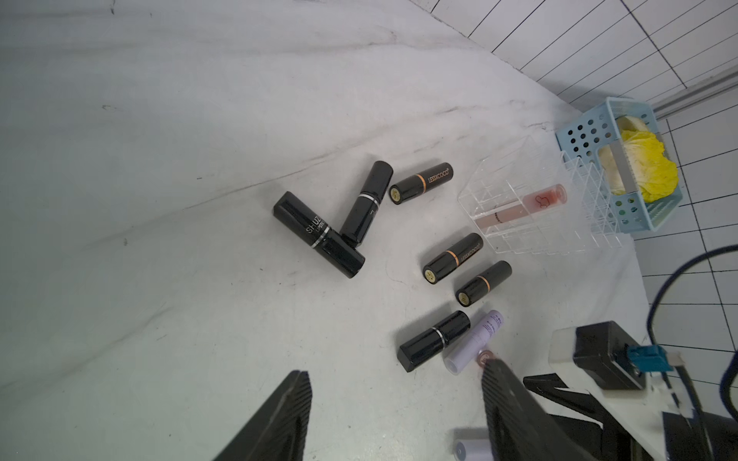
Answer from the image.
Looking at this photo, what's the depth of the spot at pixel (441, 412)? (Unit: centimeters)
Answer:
It's roughly 23.3 centimeters from the lens.
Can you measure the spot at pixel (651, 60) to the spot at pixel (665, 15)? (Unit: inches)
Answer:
About 3.9 inches apart.
